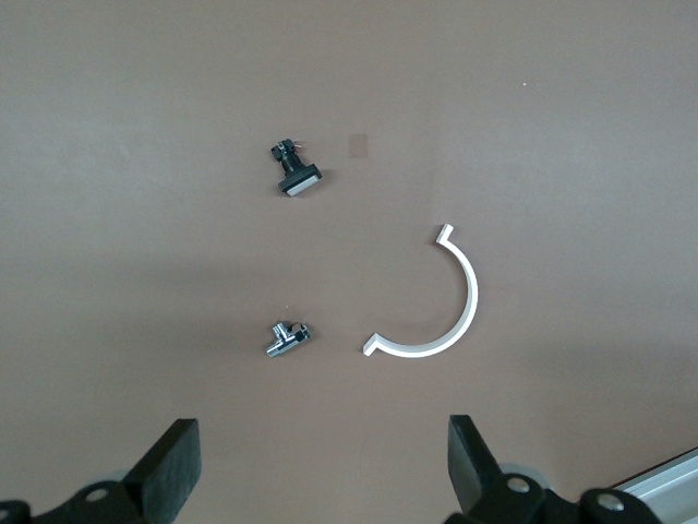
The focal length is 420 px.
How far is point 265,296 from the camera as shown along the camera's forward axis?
55.4 cm

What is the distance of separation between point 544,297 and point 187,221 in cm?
47.2

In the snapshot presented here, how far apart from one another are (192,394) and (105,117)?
0.378 metres

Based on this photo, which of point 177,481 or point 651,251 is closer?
point 177,481

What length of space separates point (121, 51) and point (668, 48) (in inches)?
26.01

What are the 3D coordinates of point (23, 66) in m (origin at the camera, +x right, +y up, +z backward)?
(-0.411, 0.250, -0.525)

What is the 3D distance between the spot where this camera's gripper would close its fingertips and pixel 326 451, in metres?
0.458

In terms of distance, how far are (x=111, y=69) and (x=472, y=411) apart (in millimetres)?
639

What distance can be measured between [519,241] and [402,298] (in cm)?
16.4

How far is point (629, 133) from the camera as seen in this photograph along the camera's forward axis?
0.512m

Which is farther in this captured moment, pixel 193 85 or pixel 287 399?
pixel 287 399

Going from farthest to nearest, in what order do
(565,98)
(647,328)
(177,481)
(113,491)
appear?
(647,328), (565,98), (177,481), (113,491)

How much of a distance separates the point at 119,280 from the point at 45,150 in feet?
0.620

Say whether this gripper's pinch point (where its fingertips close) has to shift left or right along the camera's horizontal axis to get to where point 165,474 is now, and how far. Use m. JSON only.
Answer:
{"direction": "left", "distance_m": 0.045}

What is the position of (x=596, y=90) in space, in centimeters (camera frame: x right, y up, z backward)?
(29.5, 21.4, -50.7)

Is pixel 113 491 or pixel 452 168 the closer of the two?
pixel 113 491

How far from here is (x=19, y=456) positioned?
59.5cm

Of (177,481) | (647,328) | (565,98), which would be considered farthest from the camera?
(647,328)

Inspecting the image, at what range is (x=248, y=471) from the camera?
1.928 ft

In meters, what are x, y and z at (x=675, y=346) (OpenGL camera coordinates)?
(0.420, -0.104, -0.544)

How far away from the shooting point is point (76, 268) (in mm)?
557

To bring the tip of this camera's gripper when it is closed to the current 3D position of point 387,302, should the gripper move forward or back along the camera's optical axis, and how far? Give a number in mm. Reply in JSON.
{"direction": "forward", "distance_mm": 386}

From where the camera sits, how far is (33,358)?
1.889ft

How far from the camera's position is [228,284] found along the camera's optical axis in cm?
55.3

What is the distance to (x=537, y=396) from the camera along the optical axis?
56.0 cm

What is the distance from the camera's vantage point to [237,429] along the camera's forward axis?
58.0 cm

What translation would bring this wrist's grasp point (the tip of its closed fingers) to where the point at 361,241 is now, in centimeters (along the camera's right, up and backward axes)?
(2.2, 9.4, -37.6)
